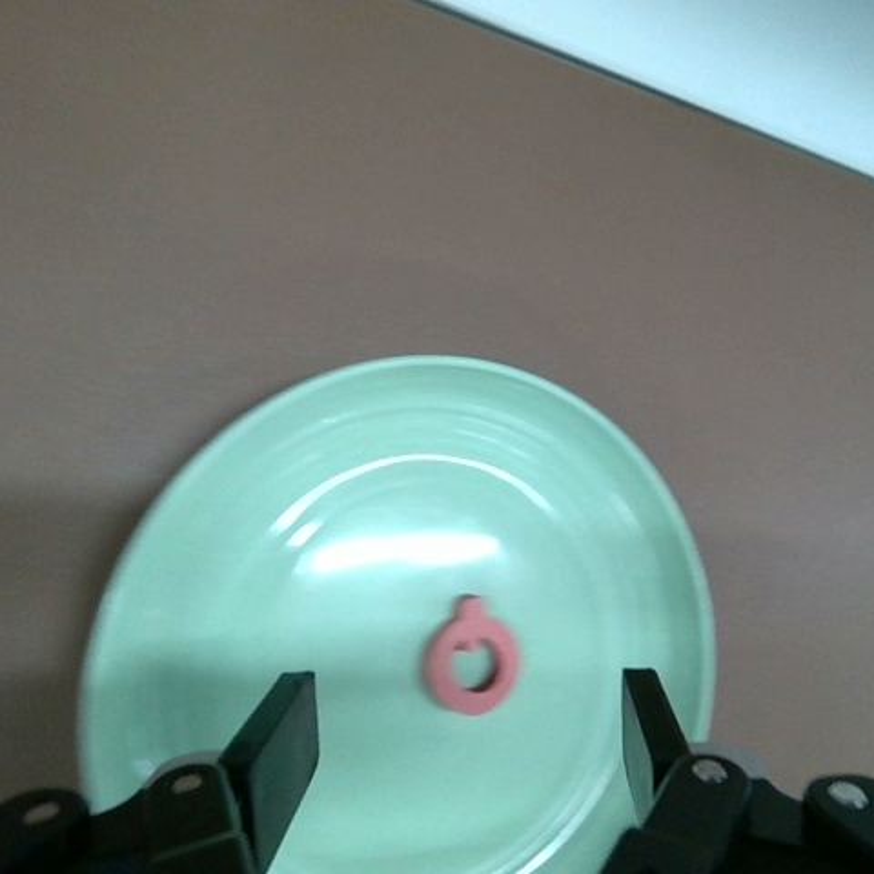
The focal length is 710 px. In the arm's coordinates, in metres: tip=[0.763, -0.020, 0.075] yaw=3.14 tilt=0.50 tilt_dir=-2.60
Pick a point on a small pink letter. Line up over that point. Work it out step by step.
Small pink letter: pixel (468, 661)
Spot straight below the gripper: (391, 655)
Error right in the image ≈ 0.025 m
Error up in the image ≈ -0.004 m
Image right, in the arm's axes = (cos(yaw), sin(yaw)) = (cos(3.14), sin(3.14)) = (-1.000, 0.002)
Image up, in the arm's axes = (-sin(yaw), cos(yaw)) = (-0.002, -1.000)
Move = error right · image right + error up · image up = 0.025 · (-1.000, 0.002) + (-0.004) · (-0.002, -1.000) = (-0.025, 0.004) m
Target = tip + move = (0.763, -0.020) + (-0.025, 0.004) = (0.738, -0.016) m
Distance to move = √((-0.025)² + 0.004²) = 0.025 m
Lined up to begin with (within 0.02 m)? 0.025 ≥ 0.02, so no
